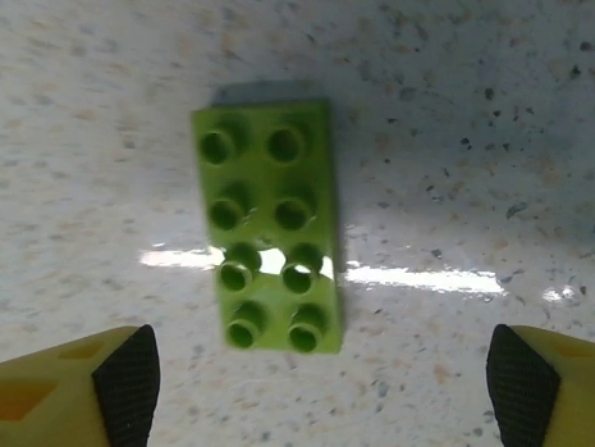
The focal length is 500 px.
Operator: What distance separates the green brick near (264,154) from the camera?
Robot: 11.0 centimetres
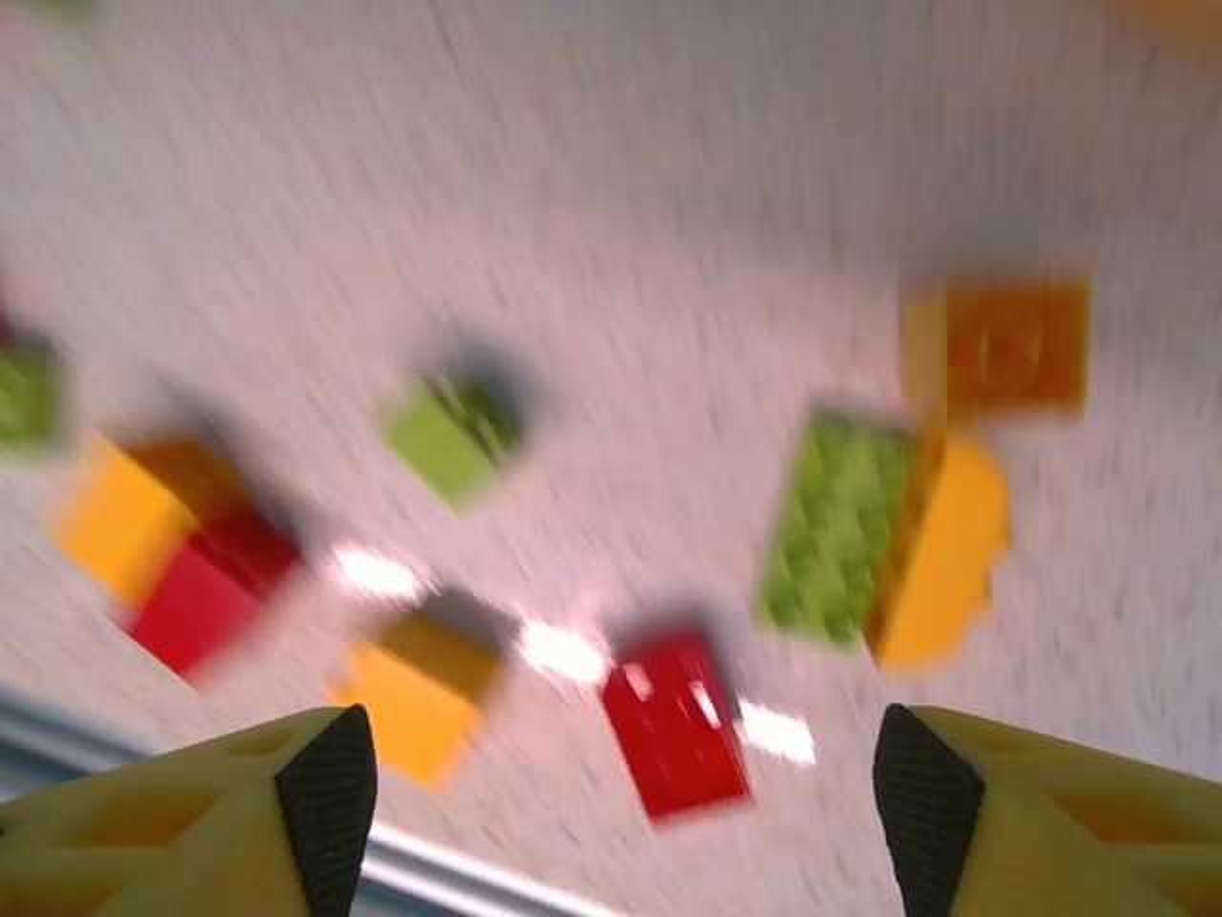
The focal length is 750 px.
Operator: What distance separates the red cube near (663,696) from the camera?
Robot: 21.4 centimetres
